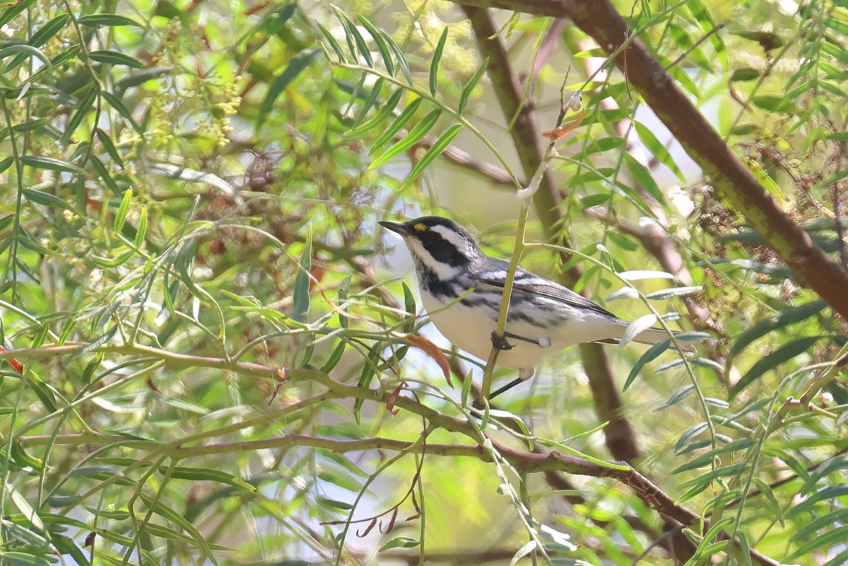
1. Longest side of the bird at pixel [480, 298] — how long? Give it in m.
approximately 0.129 m
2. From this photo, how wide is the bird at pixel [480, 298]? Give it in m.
approximately 0.042 m
